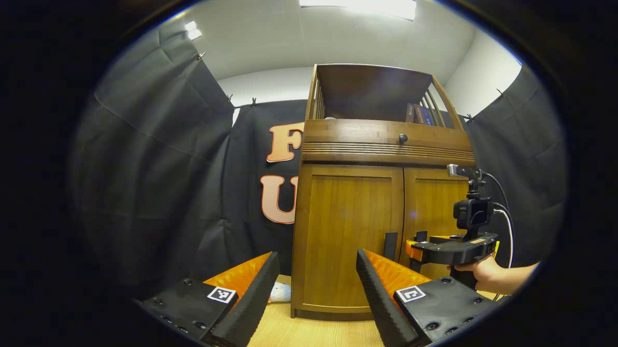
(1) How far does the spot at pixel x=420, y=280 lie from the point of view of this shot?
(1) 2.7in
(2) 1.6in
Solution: (1) 2.7in
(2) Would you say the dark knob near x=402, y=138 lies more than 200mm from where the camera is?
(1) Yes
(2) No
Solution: (1) Yes
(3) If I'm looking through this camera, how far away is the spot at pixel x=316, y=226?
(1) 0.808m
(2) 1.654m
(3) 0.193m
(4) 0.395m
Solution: (4) 0.395m
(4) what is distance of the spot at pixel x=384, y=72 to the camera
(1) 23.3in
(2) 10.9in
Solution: (1) 23.3in
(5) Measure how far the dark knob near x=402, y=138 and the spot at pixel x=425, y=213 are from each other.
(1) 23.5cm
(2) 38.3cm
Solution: (1) 23.5cm
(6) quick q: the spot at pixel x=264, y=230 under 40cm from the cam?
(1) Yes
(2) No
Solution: (2) No
